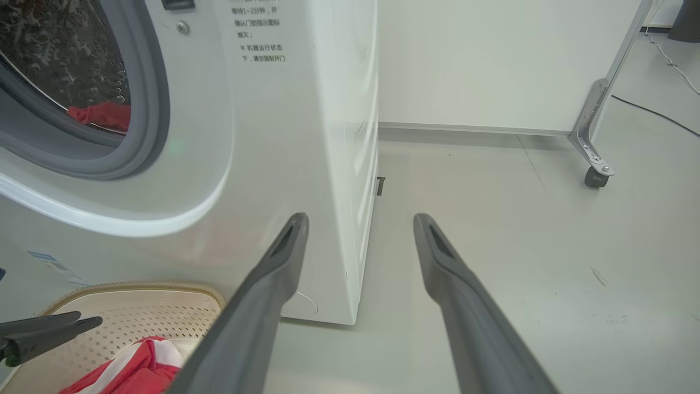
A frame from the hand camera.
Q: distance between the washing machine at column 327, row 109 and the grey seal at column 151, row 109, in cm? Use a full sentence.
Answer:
The grey seal at column 151, row 109 lies at a distance from the washing machine at column 327, row 109 of about 16.4 centimetres.
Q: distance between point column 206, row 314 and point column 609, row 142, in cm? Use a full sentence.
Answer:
Point column 609, row 142 lies at a distance from point column 206, row 314 of about 121.6 centimetres.
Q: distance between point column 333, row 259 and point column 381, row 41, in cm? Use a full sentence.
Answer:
Point column 381, row 41 lies at a distance from point column 333, row 259 of about 62.1 centimetres.
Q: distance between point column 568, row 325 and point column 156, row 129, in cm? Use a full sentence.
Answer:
Point column 156, row 129 lies at a distance from point column 568, row 325 of about 64.0 centimetres.
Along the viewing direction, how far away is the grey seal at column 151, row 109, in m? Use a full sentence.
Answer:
Measured from the camera, the grey seal at column 151, row 109 is 0.231 metres away.
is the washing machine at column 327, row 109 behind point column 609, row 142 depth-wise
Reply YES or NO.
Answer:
NO
